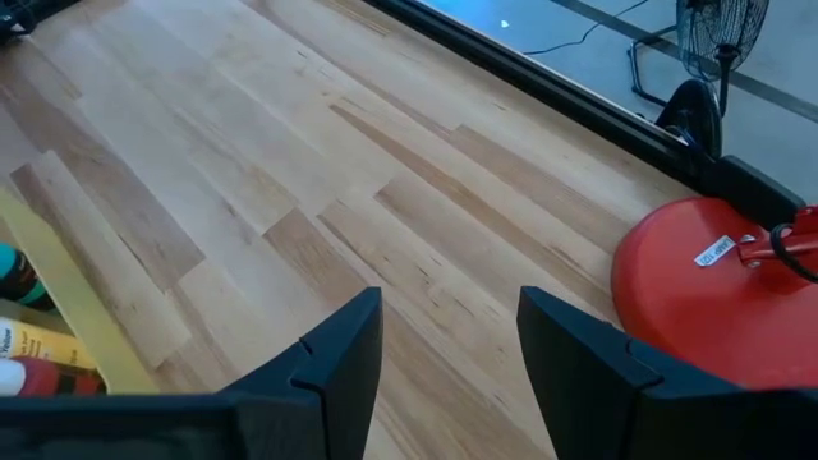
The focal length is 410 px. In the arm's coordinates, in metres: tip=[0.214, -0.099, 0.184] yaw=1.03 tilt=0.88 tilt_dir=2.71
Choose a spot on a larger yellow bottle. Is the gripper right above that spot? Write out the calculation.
Larger yellow bottle: at (27, 340)
Where the gripper would land: (469, 398)
Gap right in the image: about -0.272 m
Gap up in the image: about 0.027 m
Image right, in the arm's axes = (cos(yaw), sin(yaw)) = (cos(1.03), sin(1.03)) = (0.515, 0.857)
Image up, in the arm's axes = (-sin(yaw), cos(yaw)) = (-0.857, 0.515)
Move = gap right * image right + gap up * image up = -0.272 * (0.515, 0.857) + 0.027 * (-0.857, 0.515) = (-0.163, -0.219) m
Goal = tip + move = (0.214, -0.099) + (-0.163, -0.219) = (0.051, -0.318) m
Length of the move = sqrt((-0.163)^2 + (-0.219)^2) = 0.273 m
Lined up (within 0.02 m)? 0.273 >= 0.02, so no
